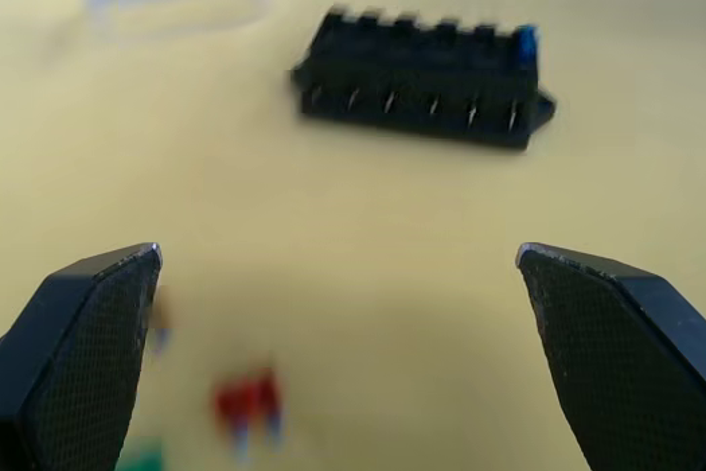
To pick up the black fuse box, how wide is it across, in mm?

~42 millimeters

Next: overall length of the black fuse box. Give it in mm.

~90 millimeters

